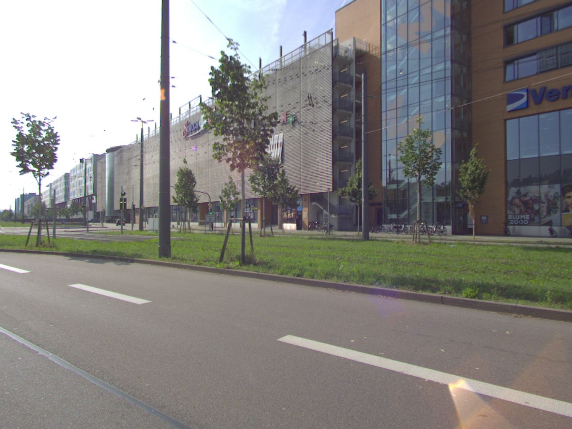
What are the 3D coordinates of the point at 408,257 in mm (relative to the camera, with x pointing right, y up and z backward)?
(4535, -1553, -15156)

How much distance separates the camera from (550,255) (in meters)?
16.2

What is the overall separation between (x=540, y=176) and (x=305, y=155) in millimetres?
24893

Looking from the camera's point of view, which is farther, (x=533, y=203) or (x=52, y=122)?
(x=533, y=203)

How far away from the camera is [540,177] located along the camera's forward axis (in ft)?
117

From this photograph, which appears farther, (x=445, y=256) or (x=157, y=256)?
(x=445, y=256)

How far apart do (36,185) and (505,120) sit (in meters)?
38.2

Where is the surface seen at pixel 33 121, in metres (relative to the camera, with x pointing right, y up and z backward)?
(-11.23, 4.04, -16.99)

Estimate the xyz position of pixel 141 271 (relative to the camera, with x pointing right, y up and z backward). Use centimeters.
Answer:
(-382, -146, -1031)

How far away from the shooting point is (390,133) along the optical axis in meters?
43.2

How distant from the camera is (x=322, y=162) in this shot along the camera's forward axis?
48233 millimetres

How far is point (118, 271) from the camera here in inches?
408

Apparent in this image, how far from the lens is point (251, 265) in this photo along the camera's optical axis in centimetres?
1015

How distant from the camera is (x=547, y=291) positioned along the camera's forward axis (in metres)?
7.08

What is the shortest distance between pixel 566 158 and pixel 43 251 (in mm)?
38403

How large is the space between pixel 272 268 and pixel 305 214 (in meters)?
41.7

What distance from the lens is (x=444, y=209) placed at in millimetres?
42319

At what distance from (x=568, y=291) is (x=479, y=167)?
23.6m

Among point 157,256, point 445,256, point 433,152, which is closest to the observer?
point 157,256

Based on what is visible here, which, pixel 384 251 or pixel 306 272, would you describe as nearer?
pixel 306 272

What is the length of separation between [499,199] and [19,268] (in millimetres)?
38447

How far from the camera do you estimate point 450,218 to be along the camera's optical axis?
1717 inches

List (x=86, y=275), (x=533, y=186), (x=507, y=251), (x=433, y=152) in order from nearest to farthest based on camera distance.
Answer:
(x=86, y=275) → (x=507, y=251) → (x=433, y=152) → (x=533, y=186)
